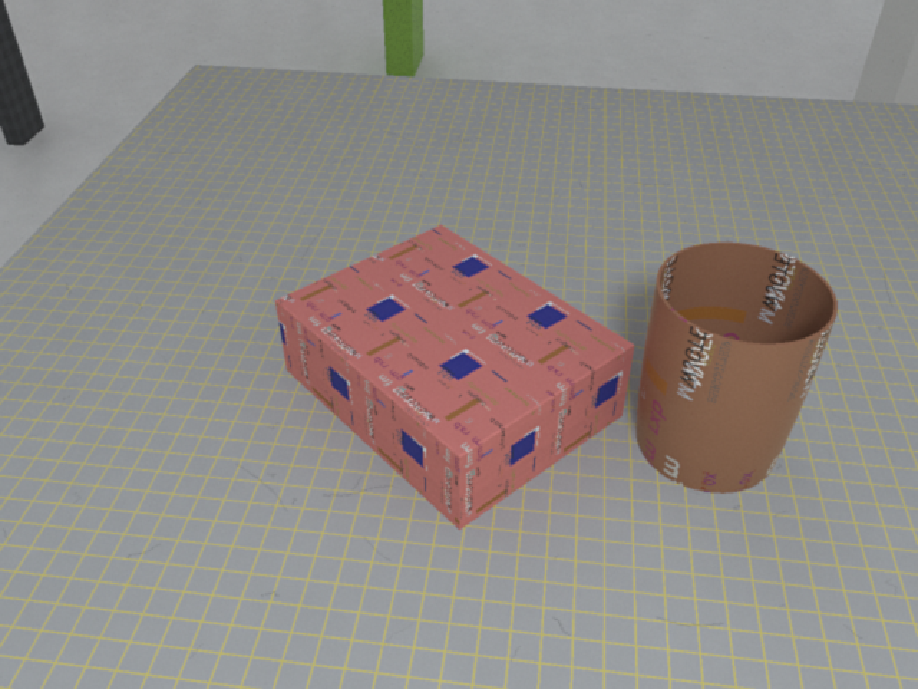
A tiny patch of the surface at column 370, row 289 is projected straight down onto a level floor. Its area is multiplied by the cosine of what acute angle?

0 deg.

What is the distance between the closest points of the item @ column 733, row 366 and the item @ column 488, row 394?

5 mm.

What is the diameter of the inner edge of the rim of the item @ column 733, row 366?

75 mm.

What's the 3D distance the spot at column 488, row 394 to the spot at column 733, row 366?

108 mm.

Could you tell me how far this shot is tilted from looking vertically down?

50 deg.

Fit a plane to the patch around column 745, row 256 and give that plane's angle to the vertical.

0 deg.

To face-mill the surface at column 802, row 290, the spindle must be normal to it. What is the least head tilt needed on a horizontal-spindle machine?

0 deg.

